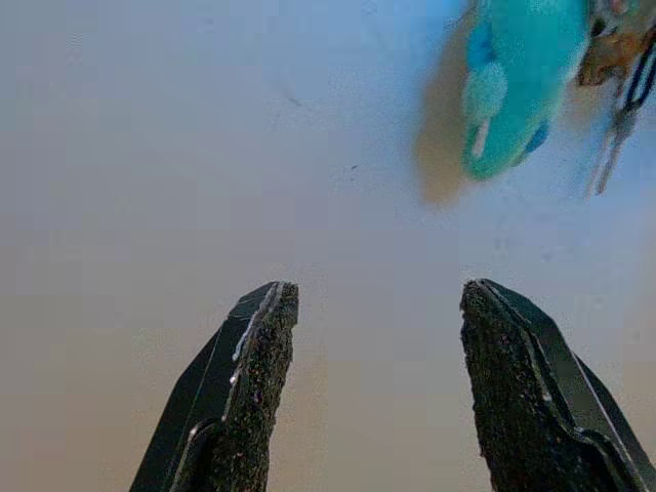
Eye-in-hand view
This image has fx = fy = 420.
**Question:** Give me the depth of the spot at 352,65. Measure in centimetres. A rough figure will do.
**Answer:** 16 cm

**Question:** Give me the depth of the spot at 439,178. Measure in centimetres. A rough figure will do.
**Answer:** 19 cm

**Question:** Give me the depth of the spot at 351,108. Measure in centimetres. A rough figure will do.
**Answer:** 17 cm

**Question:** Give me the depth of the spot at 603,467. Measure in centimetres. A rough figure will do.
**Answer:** 6 cm

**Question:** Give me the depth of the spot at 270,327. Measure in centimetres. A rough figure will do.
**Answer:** 9 cm

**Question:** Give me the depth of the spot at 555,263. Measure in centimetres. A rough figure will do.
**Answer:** 22 cm

